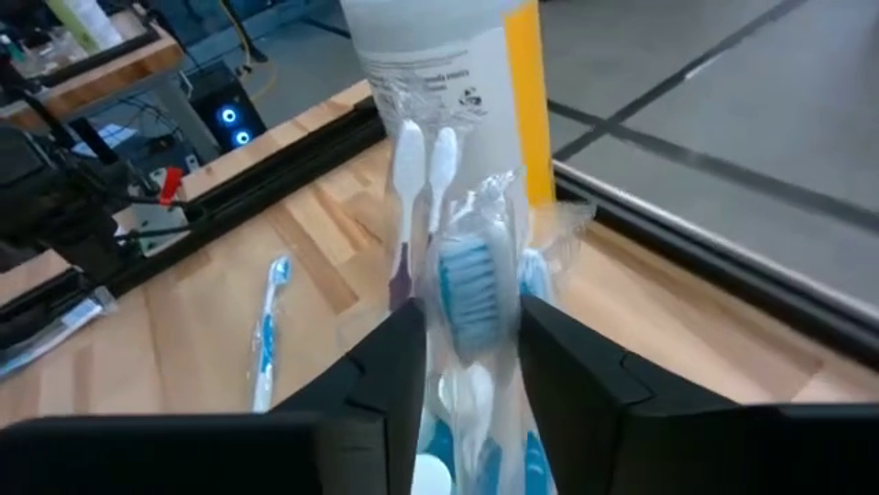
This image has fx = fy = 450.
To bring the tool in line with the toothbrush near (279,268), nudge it left.
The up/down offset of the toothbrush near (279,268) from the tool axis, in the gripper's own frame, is 107 millimeters down.
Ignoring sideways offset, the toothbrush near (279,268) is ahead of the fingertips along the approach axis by 275 millimeters.
